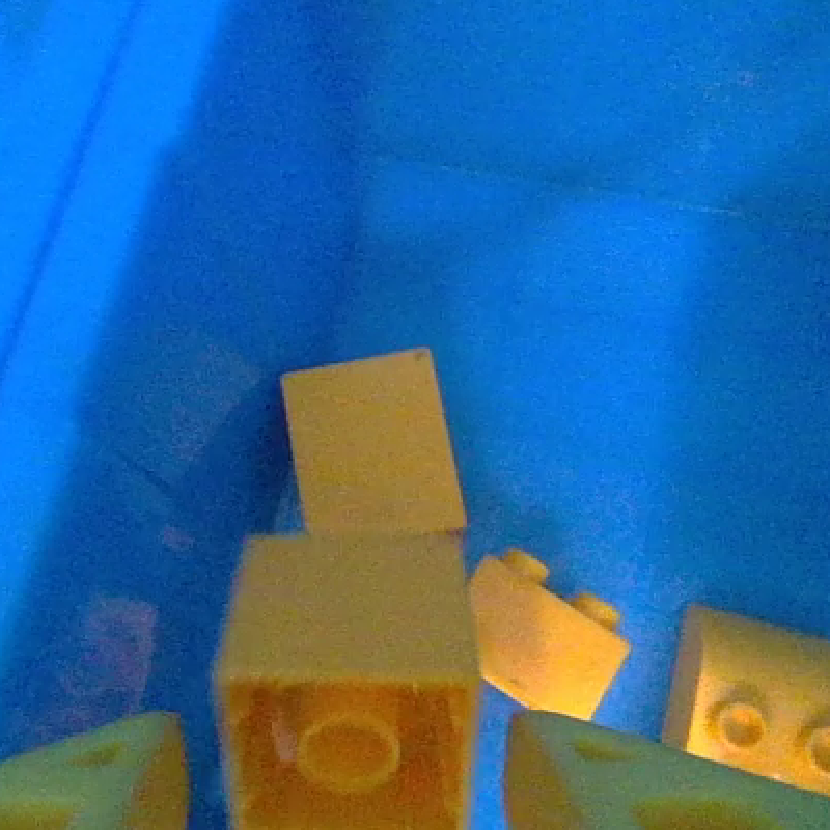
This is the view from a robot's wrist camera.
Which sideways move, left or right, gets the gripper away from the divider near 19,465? right
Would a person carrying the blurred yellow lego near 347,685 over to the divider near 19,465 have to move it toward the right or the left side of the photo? left
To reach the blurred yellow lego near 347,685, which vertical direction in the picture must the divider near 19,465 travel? down
